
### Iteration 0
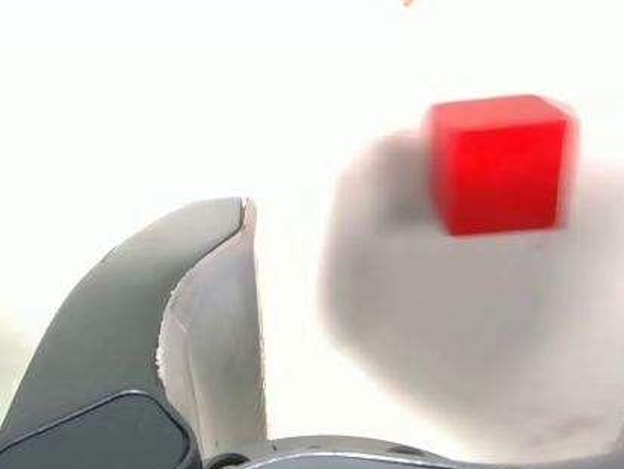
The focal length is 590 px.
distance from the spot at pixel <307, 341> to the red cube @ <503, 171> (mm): 125

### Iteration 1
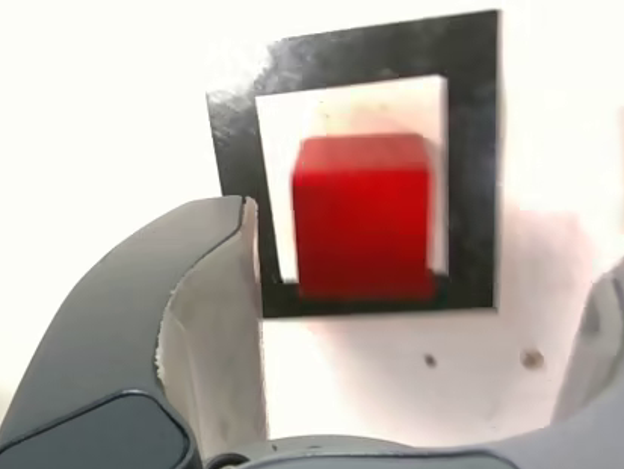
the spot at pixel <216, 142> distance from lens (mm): 211
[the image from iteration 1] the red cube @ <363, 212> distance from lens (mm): 176

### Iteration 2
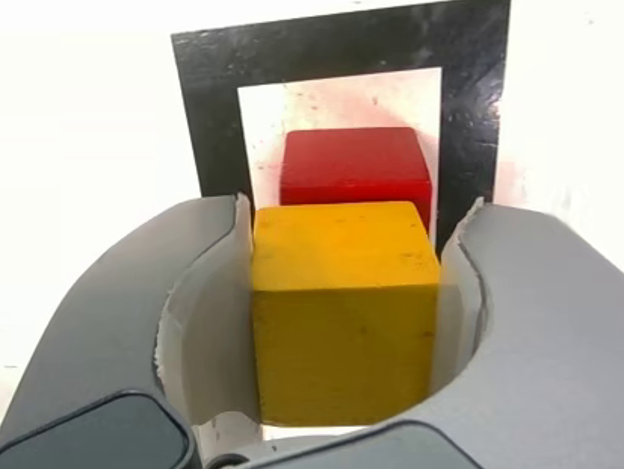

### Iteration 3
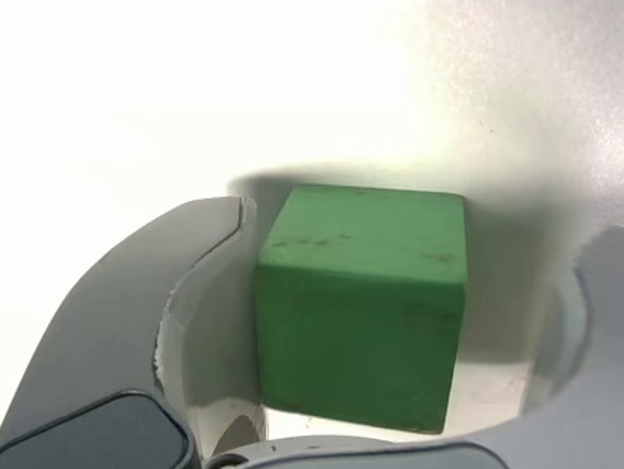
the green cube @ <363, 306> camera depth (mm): 114
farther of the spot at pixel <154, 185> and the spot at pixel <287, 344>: spot at pixel <154, 185>
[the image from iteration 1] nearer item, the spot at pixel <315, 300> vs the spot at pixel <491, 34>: spot at pixel <491, 34>
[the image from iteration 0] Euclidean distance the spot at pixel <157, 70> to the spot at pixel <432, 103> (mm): 108
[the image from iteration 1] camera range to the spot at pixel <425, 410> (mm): 249
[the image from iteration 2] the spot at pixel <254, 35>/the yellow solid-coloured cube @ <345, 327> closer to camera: yellow solid-coloured cube @ <345, 327>
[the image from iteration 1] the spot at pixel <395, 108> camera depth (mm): 202
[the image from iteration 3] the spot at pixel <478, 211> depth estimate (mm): 145
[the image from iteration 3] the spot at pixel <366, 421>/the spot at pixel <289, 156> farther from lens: spot at pixel <289, 156>
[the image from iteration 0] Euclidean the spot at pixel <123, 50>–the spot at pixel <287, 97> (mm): 67
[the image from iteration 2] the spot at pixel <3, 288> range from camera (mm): 225
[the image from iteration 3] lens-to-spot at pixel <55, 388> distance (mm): 72
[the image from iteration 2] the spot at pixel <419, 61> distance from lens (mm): 180
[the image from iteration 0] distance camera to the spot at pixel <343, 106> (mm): 237
